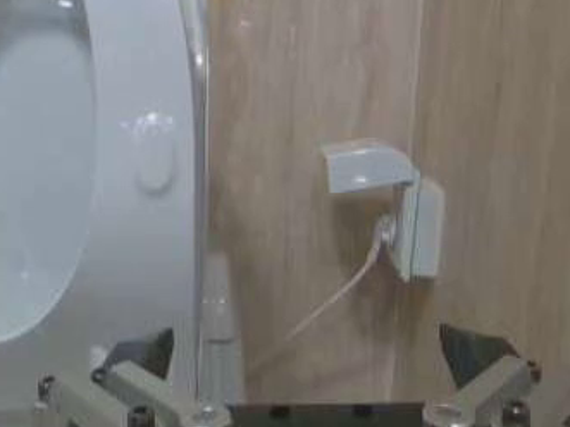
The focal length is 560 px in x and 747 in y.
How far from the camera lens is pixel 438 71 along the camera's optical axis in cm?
75.9

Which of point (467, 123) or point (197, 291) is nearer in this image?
point (197, 291)

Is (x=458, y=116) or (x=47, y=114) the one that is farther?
(x=458, y=116)

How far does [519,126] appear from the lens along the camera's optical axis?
0.55m

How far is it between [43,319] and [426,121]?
0.55 metres

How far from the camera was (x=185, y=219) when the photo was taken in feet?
1.44

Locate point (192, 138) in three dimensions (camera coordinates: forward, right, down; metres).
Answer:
(0.438, -0.073, -0.045)

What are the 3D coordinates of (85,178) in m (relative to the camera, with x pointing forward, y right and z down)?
(0.534, -0.191, -0.026)

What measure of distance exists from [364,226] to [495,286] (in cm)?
30.5

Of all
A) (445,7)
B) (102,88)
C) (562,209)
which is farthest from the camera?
(445,7)

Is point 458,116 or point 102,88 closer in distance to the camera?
point 102,88

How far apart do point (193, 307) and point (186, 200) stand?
0.07m

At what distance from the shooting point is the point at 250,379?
888 mm

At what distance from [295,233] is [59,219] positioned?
0.41 meters

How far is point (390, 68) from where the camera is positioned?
0.84m

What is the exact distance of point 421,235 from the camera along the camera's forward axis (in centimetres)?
73.2

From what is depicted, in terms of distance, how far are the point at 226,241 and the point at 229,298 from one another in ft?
0.67

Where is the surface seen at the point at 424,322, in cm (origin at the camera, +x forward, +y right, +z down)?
(77.5, 19.2, 11.2)

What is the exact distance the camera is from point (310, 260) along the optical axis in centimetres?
87.7

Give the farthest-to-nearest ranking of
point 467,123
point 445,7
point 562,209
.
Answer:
point 445,7
point 467,123
point 562,209

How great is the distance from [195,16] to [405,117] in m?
0.48

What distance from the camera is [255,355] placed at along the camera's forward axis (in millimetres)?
885

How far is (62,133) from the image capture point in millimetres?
530
